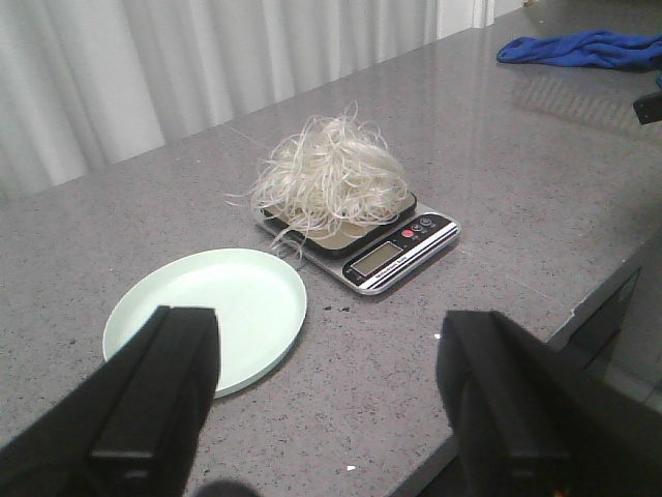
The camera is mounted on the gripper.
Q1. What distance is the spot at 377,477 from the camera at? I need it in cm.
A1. 34.3 cm from the camera.

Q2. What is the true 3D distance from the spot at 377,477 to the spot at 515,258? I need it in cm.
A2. Estimated: 26.9 cm.

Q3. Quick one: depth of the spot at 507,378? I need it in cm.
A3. Its depth is about 8.9 cm.

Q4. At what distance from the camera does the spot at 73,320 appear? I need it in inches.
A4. I'd estimate 19.7 in.

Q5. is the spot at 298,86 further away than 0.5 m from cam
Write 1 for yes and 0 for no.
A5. 1

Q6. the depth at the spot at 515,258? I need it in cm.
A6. Roughly 51.5 cm.

